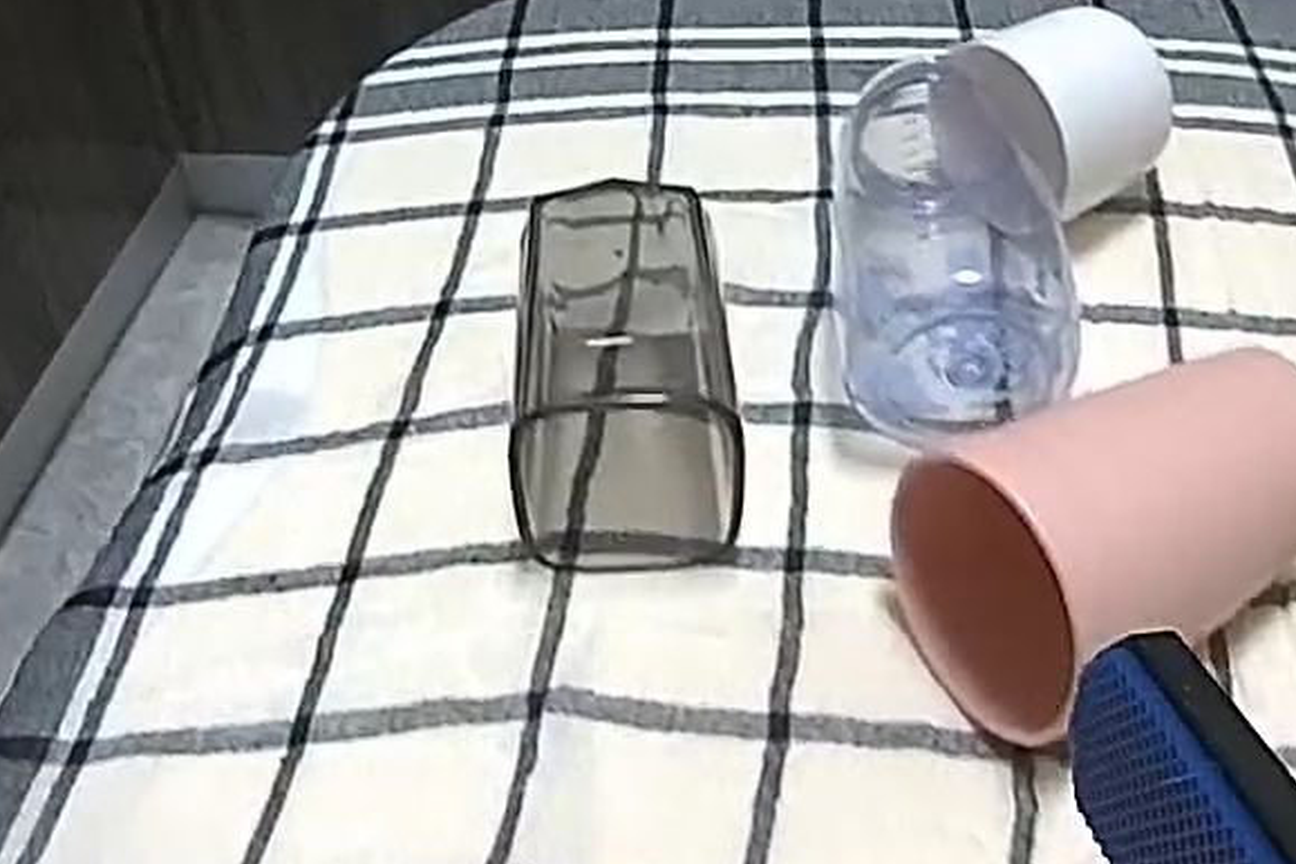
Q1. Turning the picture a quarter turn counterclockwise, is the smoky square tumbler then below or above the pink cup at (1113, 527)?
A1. below

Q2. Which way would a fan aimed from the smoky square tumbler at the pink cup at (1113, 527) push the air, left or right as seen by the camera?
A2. right

